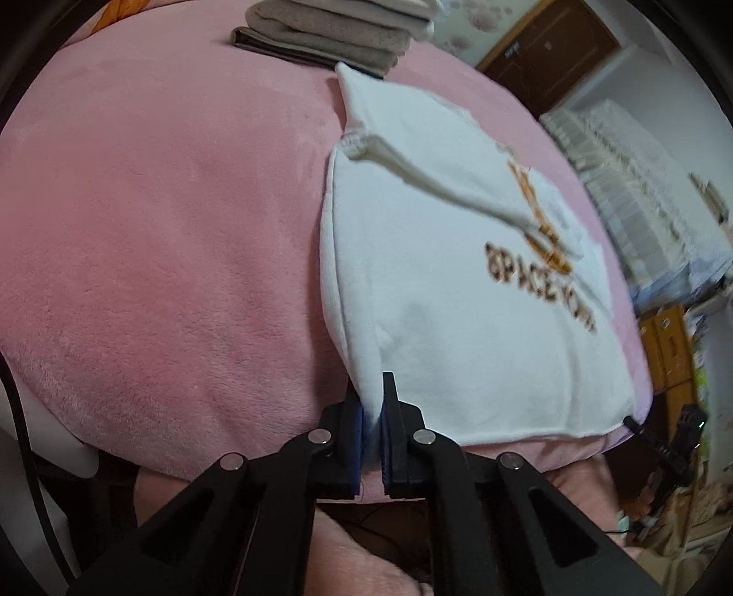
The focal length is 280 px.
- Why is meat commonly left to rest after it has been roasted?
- Resting allows the meat to retain more of its juices when it is carved.
- Is the pink fleece bed cover at column 160, row 229 more in the foreground than the spot at pixel column 405, row 109? Answer in JSON.
- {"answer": true}
- How far from the camera would you say the spot at pixel column 225, row 355 is (millimetres)? Answer in JSON.
- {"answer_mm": 108}
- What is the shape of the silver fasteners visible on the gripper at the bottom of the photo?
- Round
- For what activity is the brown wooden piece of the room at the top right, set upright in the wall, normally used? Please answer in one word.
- Entry
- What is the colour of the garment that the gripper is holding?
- The garment held by the gripper is white.
